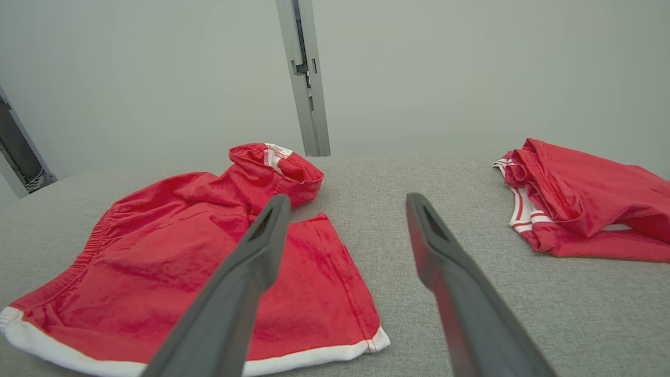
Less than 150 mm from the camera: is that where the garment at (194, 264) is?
no
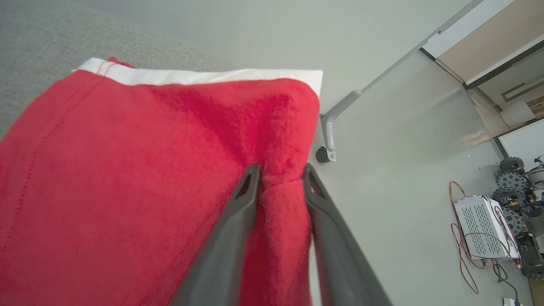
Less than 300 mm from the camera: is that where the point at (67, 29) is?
yes
